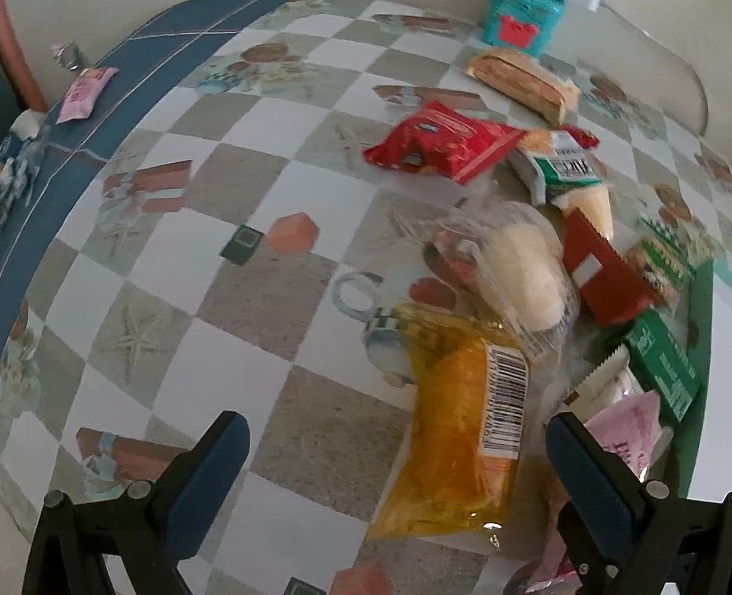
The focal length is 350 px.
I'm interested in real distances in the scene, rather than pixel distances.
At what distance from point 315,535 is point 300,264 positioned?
0.145 metres

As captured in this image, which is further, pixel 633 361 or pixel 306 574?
pixel 633 361

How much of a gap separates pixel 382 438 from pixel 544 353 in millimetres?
90

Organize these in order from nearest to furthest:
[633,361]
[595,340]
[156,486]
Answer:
1. [156,486]
2. [633,361]
3. [595,340]

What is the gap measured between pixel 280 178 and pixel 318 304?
94mm

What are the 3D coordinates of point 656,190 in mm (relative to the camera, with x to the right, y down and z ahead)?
(265, -105, 233)

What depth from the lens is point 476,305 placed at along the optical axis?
0.616 ft

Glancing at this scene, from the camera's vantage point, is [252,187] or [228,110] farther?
[228,110]

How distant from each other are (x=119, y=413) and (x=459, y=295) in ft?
0.694

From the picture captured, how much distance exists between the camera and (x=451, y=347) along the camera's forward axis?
0.494 ft

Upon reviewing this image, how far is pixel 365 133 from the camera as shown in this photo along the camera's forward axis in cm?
23.8

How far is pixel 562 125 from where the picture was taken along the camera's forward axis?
24.0cm

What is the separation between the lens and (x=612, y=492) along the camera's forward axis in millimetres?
56

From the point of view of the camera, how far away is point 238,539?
0.140m

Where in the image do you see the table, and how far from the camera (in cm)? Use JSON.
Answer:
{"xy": [260, 276], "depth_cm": 19.5}

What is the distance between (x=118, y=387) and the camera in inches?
6.62

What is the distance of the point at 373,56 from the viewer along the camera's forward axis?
28.3 cm

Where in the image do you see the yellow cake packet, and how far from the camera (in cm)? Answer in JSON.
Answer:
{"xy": [466, 425], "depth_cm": 12.4}

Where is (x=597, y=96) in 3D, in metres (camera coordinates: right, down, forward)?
(0.251, -0.232, 0.284)
